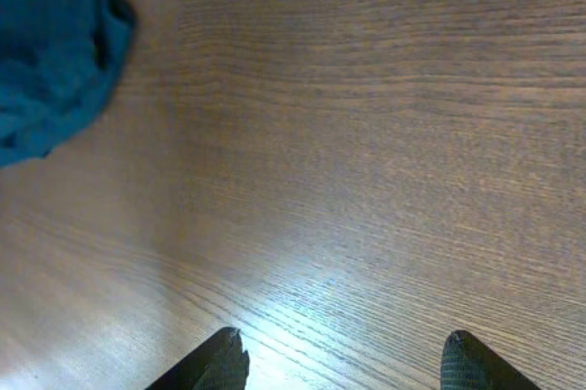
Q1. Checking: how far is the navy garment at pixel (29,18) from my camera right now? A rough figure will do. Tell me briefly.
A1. Estimated at 15 inches.

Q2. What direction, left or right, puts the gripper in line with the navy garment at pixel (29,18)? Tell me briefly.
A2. The navy garment at pixel (29,18)? left.

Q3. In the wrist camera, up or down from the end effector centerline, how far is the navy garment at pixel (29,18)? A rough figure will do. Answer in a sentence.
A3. Shift 2 inches up to line up.

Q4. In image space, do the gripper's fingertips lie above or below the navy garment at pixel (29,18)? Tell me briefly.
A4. In the frame, the gripper's fingertips are below the navy garment at pixel (29,18).

